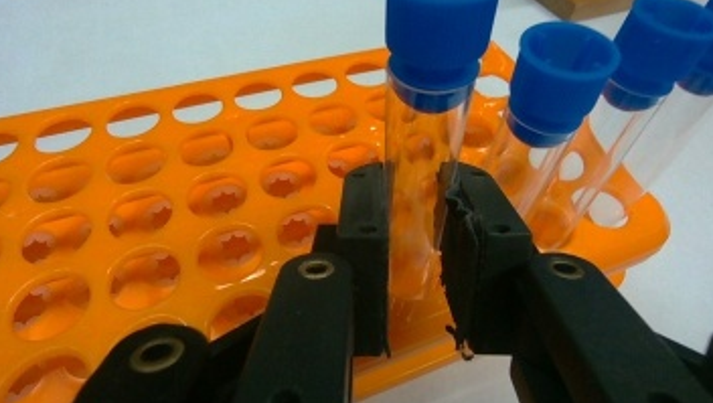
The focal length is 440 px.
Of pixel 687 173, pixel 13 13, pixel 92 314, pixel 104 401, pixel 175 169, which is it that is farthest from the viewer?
pixel 13 13

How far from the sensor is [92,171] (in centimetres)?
14.4

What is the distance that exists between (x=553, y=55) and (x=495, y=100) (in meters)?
0.10

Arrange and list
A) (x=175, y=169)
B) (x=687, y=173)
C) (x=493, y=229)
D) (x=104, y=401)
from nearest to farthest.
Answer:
1. (x=104, y=401)
2. (x=493, y=229)
3. (x=175, y=169)
4. (x=687, y=173)

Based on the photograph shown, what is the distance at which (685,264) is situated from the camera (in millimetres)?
181

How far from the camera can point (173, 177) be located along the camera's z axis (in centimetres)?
14.2

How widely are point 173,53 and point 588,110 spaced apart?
0.26m

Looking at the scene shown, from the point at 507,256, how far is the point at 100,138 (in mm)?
141

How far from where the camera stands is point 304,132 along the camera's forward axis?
0.511 ft

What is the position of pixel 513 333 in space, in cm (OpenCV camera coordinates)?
(2.9, 2.4, 8.0)

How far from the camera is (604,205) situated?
0.13m

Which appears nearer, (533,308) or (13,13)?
(533,308)

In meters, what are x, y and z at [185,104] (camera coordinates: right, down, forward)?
(-0.065, -0.037, 0.167)

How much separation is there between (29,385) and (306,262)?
0.272 feet

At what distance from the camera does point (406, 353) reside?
0.10 meters

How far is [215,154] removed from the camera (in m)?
0.15

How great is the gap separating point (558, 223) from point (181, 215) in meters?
0.11

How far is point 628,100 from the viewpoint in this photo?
88mm

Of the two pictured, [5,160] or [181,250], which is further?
[5,160]

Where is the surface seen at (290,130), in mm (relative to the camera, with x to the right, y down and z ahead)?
(-24, -26, 159)

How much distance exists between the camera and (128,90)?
0.813 ft

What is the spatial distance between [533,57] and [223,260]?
96mm

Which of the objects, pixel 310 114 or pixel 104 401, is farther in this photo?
pixel 310 114
